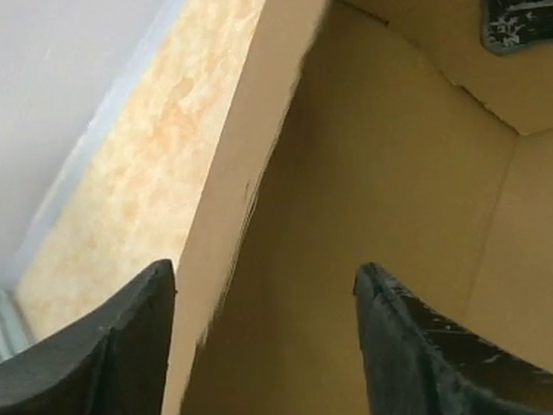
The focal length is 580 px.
| the spot at pixel x=552, y=381 depth from viewpoint (cm) | 8 |
| the spot at pixel x=505, y=108 distance to camera (cm) | 30 |
| depth to the spot at pixel x=184, y=202 (cm) | 54 |
| 3D distance between the spot at pixel x=505, y=149 and the spot at pixel x=322, y=184 (cm) | 13 |
| est. distance the spot at pixel x=16, y=192 to the spot at pixel x=552, y=103 (cm) | 61 |
| lens-to-spot at pixel x=16, y=192 distance (cm) | 70 |
| sensor-to-spot at pixel x=322, y=184 distance (cm) | 26 |
